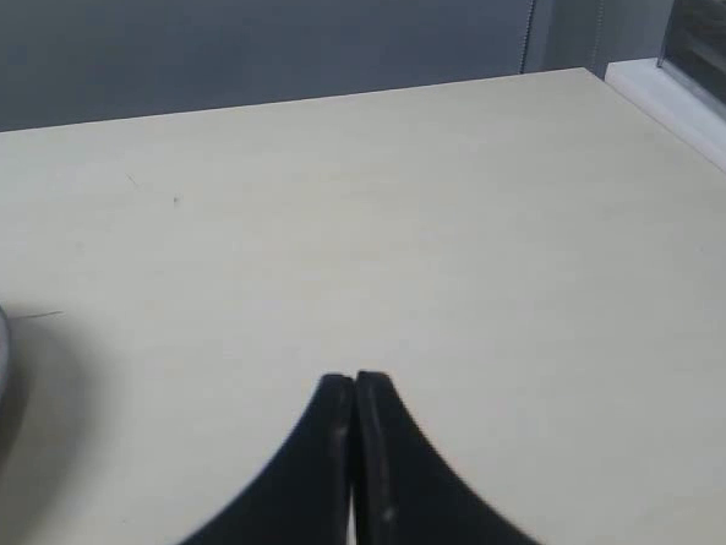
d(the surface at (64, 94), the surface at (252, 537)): 36.0 in.
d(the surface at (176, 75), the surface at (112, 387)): 25.1 in.
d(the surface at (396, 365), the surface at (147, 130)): 15.6 in.
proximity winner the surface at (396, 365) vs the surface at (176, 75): The surface at (396, 365).
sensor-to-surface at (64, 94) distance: 33.0 in.
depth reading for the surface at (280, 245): 17.7 in.
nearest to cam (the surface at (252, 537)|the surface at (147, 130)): The surface at (252, 537).
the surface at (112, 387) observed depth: 13.7 in.
